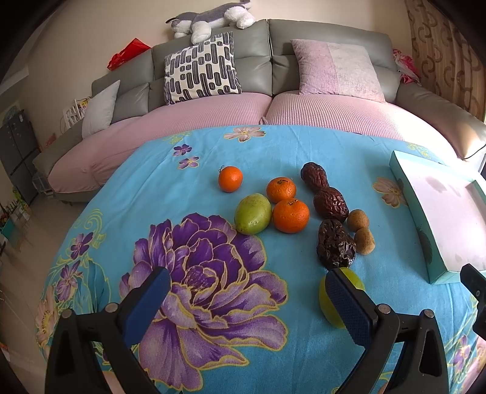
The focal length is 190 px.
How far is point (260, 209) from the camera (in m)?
0.188
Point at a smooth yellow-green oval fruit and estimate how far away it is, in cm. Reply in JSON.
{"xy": [328, 308], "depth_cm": 12.0}
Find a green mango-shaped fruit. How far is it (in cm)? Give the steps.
Pixel: (254, 209)
Endpoints: (234, 214), (272, 214)
Span in the image = 272 - 234 = 38 px
Actual span ≈ 3.8 cm
Depth = focal length × actual span / span in the image = 190 × 3.8 / 38 = 19.0 cm
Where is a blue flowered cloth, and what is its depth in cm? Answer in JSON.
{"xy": [240, 322], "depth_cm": 13.7}
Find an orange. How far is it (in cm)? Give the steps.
Pixel: (291, 212)
Endpoints: (272, 215), (309, 215)
Span in the image = 309 - 272 = 37 px
Actual span ≈ 3.8 cm
Depth = focal length × actual span / span in the image = 190 × 3.8 / 37 = 19.5 cm
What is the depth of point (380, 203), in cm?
20.6
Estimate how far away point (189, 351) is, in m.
0.119
